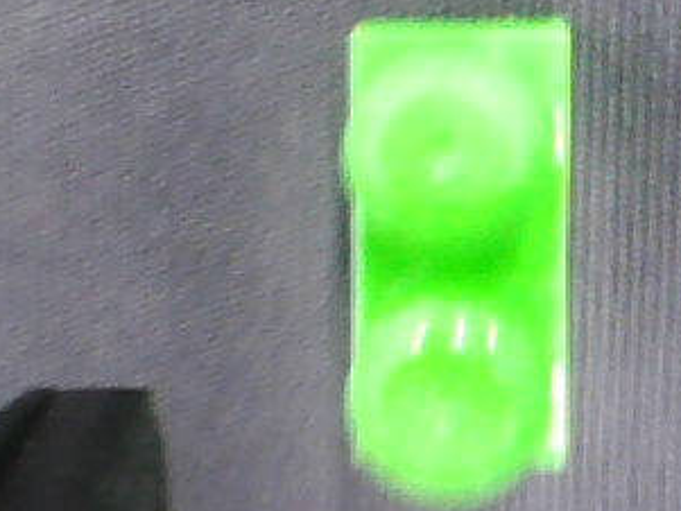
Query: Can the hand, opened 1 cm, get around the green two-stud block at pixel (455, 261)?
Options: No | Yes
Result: No
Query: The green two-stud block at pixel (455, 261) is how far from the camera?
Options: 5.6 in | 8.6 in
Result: 5.6 in
